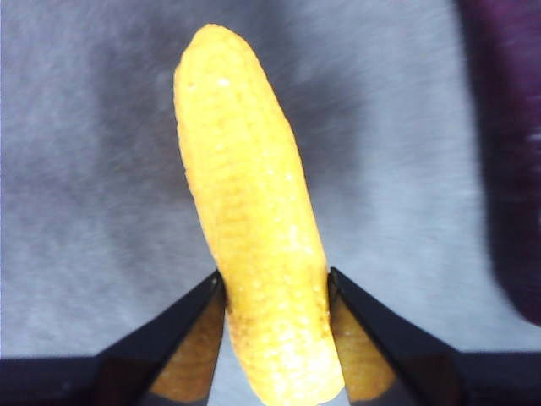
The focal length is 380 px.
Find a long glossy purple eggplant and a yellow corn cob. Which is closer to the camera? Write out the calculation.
Long glossy purple eggplant: at (502, 30), depth ~ 14.3 cm
Yellow corn cob: at (245, 175), depth ~ 11.1 cm
Compare the depths: 11.1 < 14.3
Closer: yellow corn cob
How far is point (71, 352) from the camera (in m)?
0.082
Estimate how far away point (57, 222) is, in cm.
15.6
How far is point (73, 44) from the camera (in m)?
0.146
